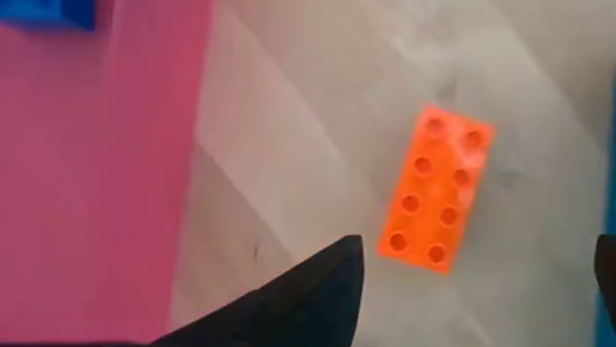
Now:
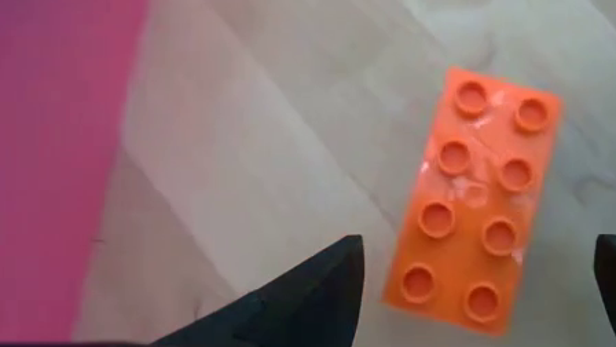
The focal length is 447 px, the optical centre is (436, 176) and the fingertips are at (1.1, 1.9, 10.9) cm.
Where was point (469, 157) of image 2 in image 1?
[431, 168]
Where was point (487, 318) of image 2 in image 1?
[439, 263]
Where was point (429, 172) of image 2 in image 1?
[407, 176]
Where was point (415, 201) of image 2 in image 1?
[398, 194]
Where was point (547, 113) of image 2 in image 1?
[482, 140]
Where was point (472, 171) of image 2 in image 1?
[433, 177]
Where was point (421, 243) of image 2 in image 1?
[400, 219]
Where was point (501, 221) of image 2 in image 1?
[449, 207]
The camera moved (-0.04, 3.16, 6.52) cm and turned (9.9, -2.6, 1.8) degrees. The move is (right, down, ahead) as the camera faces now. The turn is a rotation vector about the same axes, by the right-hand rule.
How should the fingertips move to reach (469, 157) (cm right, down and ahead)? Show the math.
Match in image 1: (431, 168)
Lens distortion: small
Without the rotation = (431, 168) rotated by (-9.9, 2.6, -1.8) degrees = (452, 246)
Shift in y = 246 - 157 = 89 px
Pixels from centre = 246 - 176 = 70 px
Depth = (focal length * move down - pixels from centre * move ahead) / shift = (447 * 3.16 - 70 * 6.52) / 89 = (1412.52 - 456.4) / 89 = 956.12 / 89 = 10.7 cm
Right of the camera = (x - centre x) * depth / focal length = (469 - 436) * 10.7 / 447 = 0.8 cm
Down from the camera = (y - centre y) * depth / focal length = (157 - 176) * 10.7 / 447 = -0.5 cm
From the fingertips = (right, down, depth) - fingertips = (0.8, -0.5, 10.7) - (1.1, 1.9, 10.9) = (-0.3, -2.4, -0.2) cm
Would the fingertips close on that exact spot? no
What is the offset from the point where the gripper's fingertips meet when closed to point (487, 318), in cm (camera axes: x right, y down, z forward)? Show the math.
Match in image 1: (439, 263)
Lens distortion: small
Without the rotation = (439, 263) rotated by (-9.9, 2.6, -1.8) degrees = (464, 347)
Shift in y = 347 - 318 = 29 px
Pixels from centre = 347 - 176 = 171 px
Depth = (focal length * move down - pixels from centre * move ahead) / shift = (447 * 3.16 - 171 * 6.52) / 29 = (1412.52 - 1114.92) / 29 = 297.6 / 29 = 10.3 cm
Right of the camera = (x - centre x) * depth / focal length = (487 - 436) * 10.3 / 447 = 1.2 cm
Down from the camera = (y - centre y) * depth / focal length = (318 - 176) * 10.3 / 447 = 3.3 cm
From the fingertips = (right, down, depth) - fingertips = (1.2, 3.3, 10.3) - (1.1, 1.9, 10.9) = (0.1, 1.4, -0.6) cm
Would the fingertips close on that exact spot? maybe
